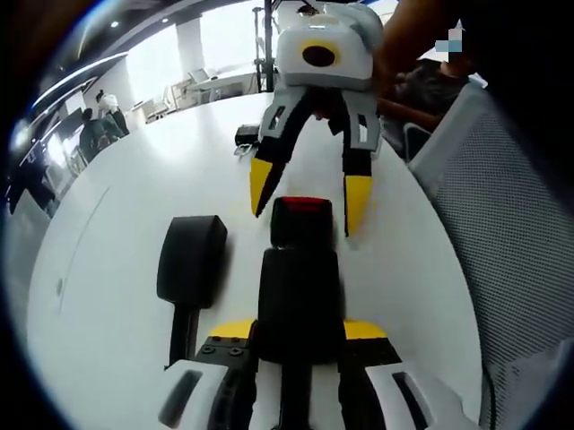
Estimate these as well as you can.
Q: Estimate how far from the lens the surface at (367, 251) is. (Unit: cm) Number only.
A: 16.1
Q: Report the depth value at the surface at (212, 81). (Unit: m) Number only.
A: 1.282
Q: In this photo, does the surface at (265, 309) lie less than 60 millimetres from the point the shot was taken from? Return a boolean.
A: False
